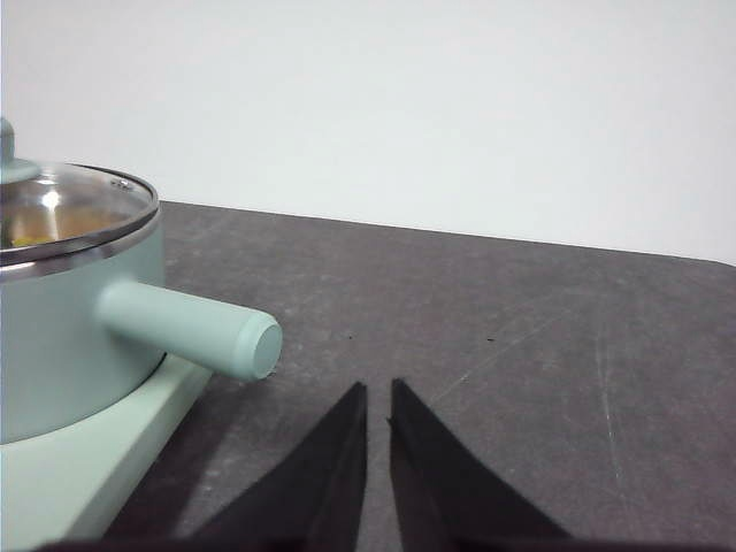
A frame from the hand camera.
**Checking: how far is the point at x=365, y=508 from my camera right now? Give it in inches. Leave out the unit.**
11.4

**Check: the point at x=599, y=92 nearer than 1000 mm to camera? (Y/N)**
Y

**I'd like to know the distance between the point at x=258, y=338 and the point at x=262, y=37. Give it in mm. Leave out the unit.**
574

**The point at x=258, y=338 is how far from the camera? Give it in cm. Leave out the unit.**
21.9

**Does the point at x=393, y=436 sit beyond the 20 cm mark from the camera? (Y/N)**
N

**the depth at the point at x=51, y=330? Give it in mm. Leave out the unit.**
229

